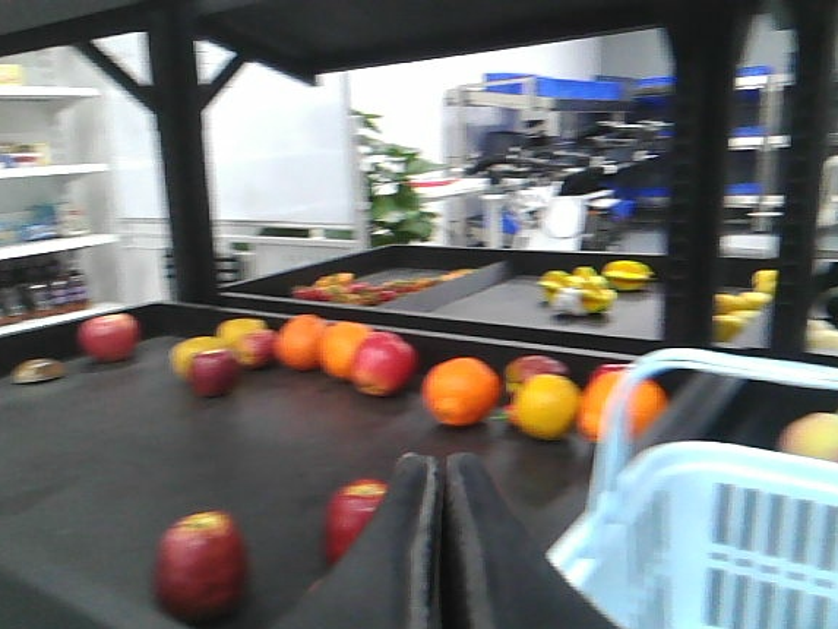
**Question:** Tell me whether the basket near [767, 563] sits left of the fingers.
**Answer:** No.

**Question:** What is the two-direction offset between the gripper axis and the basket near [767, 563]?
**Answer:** Right 8.7 inches; down 9.9 inches.

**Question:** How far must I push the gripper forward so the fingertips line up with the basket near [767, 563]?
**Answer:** 11.6 inches.

